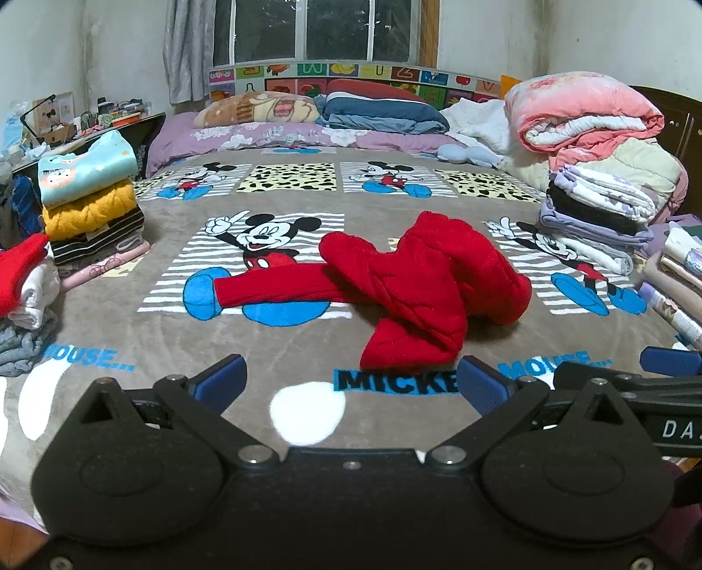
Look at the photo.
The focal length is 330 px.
The red sweater seen at column 421, row 290 or point column 551, row 113, farther from camera?
Answer:
point column 551, row 113
Point column 220, row 339 or point column 155, row 37, farther from camera?
Answer:
point column 155, row 37
Point column 602, row 130 or point column 457, row 280, farther from camera?
Answer:
point column 602, row 130
Point column 453, row 155 or point column 317, row 337, farther from camera?
Answer:
point column 453, row 155
The red sweater seen at column 421, row 290 to point column 155, row 37, how far (meters)? Leave out the unit.
Answer:
2.16
How far does point column 457, row 280 sit from point column 551, row 113 (meters)? Leave out the unit.
Answer:
0.94
